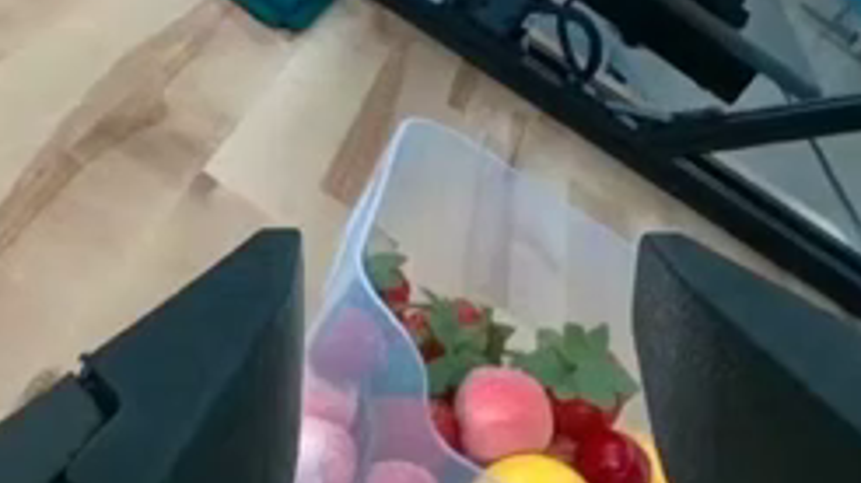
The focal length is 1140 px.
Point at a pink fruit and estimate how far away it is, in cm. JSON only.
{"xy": [505, 414], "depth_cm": 34.3}
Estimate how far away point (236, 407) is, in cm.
7.4
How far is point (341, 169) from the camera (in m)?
0.485
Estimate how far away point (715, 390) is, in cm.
8.6
